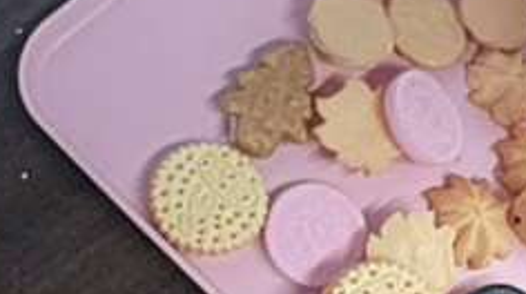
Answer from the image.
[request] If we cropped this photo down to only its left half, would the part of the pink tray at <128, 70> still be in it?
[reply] Yes.
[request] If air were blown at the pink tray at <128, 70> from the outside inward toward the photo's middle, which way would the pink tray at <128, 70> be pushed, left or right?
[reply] Right.
